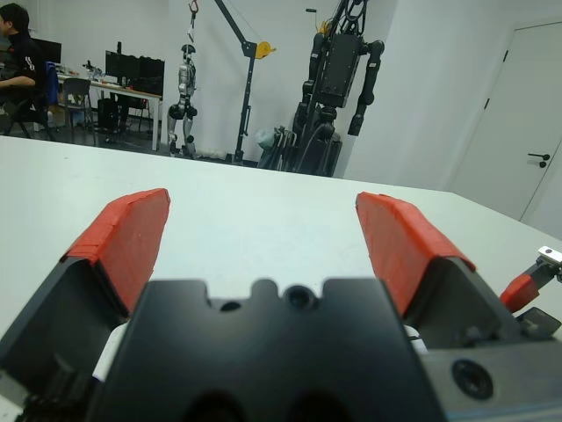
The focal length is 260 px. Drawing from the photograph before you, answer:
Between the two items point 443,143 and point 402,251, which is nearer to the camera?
point 402,251

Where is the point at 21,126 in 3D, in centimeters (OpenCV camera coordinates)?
(-206.2, -81.1, 218.5)

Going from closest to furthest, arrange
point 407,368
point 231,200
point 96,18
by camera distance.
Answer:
point 407,368
point 231,200
point 96,18

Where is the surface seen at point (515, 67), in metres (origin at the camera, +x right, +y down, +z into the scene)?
(2.212, -1.366, 2.238)

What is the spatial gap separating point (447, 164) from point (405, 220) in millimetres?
3241

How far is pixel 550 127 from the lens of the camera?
1.968m

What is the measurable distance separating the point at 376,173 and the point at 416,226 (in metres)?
2.745

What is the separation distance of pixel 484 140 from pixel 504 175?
43.3cm

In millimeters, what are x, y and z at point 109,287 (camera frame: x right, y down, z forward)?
(-48, 20, 81)

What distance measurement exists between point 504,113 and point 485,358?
3.263 meters

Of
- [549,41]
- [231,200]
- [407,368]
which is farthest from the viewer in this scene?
[549,41]

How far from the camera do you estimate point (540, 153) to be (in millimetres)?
2026

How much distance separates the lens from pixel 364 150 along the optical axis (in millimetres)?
2495

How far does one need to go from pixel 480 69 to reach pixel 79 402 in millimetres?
3424

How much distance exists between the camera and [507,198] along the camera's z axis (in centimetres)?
222.6

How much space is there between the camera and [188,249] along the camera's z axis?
11.15 inches

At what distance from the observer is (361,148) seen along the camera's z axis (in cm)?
247.8

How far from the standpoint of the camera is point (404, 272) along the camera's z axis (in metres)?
0.091

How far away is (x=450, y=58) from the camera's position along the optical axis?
232.5 cm

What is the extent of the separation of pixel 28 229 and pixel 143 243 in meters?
0.241

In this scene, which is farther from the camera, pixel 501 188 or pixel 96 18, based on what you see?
pixel 96 18

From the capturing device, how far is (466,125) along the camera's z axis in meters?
2.584
